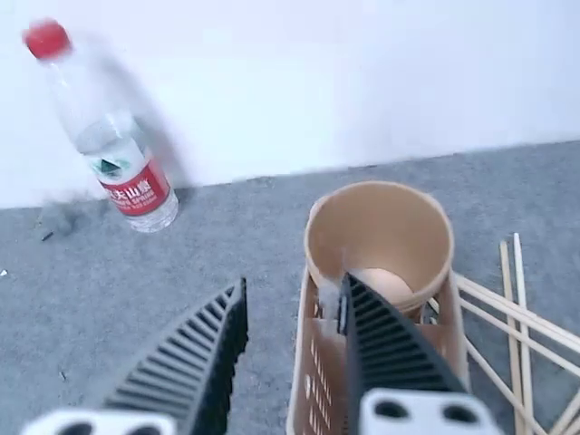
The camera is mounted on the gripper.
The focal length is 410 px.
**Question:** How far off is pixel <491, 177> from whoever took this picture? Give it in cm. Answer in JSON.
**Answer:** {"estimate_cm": 44.0}

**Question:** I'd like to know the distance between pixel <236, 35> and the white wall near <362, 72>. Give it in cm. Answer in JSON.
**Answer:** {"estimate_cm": 13.2}

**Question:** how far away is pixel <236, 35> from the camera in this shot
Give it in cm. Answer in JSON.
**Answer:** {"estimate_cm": 39.1}

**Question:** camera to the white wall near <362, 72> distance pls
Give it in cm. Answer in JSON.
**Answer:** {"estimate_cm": 42.2}

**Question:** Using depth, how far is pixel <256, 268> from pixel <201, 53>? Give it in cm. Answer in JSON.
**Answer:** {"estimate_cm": 21.9}

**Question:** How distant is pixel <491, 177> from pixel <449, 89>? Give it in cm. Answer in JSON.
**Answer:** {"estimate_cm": 10.4}

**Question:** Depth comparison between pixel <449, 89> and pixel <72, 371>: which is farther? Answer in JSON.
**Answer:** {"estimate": "pixel <449, 89>"}

